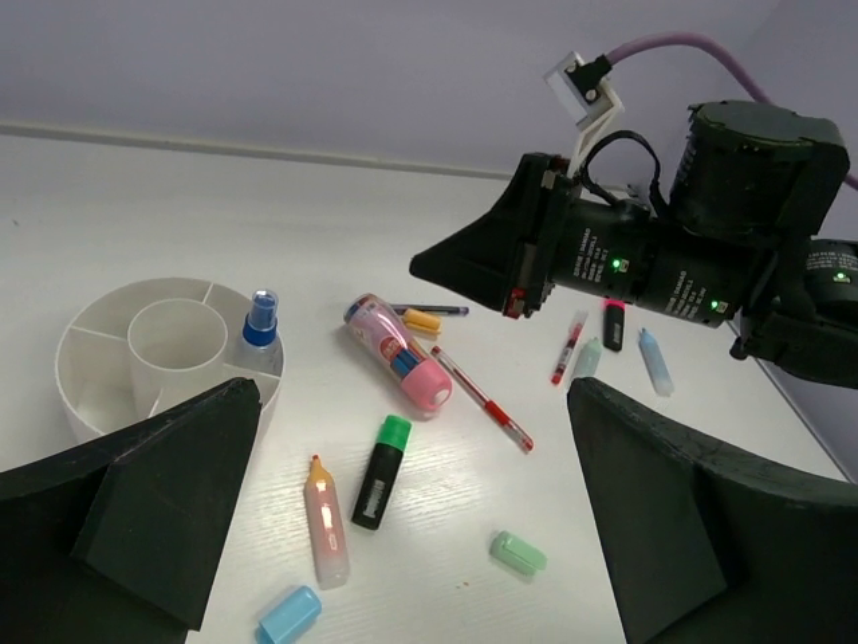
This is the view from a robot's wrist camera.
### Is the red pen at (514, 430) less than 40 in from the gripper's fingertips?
Yes.

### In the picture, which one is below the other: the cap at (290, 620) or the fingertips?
The cap at (290, 620) appears below the fingertips in the picture.

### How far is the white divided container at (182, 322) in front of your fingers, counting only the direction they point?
That'd be 157 mm.

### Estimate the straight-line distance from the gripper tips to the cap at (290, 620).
It's 295 mm.

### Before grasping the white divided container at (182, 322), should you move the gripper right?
No.

